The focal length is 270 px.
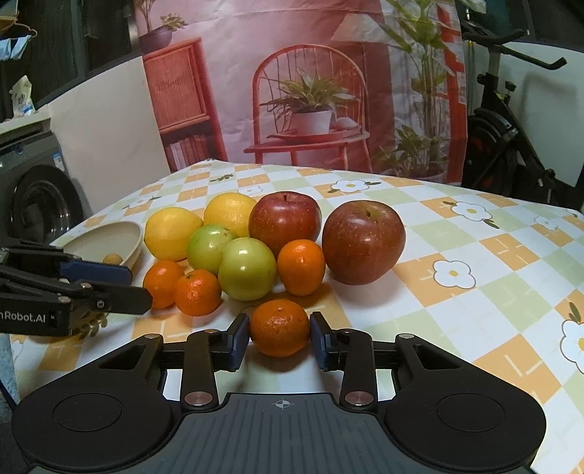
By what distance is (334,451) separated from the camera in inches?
1.65

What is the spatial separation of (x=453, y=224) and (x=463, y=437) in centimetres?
28.1

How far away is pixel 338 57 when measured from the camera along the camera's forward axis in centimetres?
73.9

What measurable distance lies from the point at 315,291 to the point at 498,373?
14.9 cm

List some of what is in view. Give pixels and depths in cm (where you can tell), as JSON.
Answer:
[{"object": "lone tangerine", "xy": [279, 326], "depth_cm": 13.2}, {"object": "washing machine", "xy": [40, 197]}]

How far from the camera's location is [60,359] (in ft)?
0.56

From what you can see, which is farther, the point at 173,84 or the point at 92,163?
the point at 92,163

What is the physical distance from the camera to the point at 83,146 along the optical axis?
100.4cm

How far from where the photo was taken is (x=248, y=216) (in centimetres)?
25.3

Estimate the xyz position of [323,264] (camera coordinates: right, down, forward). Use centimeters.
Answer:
(3.2, 0.7, 19.5)

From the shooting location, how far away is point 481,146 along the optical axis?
0.91 meters

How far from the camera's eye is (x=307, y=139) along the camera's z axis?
89.9cm

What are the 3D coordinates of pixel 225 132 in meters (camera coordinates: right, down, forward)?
(-0.183, -0.414, 0.844)

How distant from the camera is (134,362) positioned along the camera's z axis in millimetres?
77

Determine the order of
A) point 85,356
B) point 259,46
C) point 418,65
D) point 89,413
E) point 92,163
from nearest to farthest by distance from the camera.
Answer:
point 89,413
point 85,356
point 259,46
point 418,65
point 92,163

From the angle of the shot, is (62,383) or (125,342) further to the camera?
(125,342)

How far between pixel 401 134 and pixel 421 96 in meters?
0.19

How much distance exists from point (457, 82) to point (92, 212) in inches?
73.37
